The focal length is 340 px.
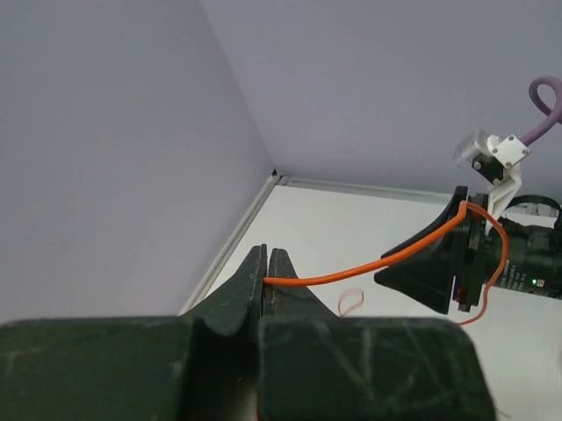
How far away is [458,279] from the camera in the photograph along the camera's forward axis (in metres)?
0.305

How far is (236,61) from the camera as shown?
818 mm

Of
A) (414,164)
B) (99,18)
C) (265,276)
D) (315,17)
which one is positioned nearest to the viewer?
(265,276)

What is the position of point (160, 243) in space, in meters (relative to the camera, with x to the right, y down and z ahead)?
(-0.266, 0.060, 0.740)

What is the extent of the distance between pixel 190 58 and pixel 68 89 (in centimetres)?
27.8

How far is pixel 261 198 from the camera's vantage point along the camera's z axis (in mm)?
1004

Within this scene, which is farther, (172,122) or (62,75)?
(172,122)

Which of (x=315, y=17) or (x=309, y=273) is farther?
(x=309, y=273)

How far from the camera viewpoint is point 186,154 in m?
0.762

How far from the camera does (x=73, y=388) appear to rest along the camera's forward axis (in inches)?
1.17

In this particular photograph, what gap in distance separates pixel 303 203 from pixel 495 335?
1.717ft

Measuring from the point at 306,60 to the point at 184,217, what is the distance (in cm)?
43.7

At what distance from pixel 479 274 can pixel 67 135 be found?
592 millimetres

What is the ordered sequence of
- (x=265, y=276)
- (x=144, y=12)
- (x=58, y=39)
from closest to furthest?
(x=265, y=276)
(x=58, y=39)
(x=144, y=12)

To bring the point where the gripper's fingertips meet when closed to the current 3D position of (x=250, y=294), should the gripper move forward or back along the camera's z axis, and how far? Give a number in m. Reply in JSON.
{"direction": "back", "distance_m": 0.059}

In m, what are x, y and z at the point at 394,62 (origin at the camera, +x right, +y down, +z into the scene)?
(0.213, -0.293, 0.655)

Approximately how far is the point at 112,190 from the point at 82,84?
0.603ft

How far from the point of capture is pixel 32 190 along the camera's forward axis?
510 mm

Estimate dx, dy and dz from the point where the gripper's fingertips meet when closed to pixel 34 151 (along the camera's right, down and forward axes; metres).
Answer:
(-0.361, -0.111, 0.352)

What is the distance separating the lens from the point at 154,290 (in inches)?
29.39

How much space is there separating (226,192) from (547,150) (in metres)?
0.701

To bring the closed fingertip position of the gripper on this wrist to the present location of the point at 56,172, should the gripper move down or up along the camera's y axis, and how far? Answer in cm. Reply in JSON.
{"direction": "up", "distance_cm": 8.4}

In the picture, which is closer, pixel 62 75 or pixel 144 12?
pixel 62 75

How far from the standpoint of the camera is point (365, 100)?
2.454ft

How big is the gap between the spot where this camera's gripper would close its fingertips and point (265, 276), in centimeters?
4.4

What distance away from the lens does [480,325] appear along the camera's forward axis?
0.583 m

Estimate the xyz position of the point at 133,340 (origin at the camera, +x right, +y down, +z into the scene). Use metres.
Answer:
(-0.014, 0.012, 0.032)
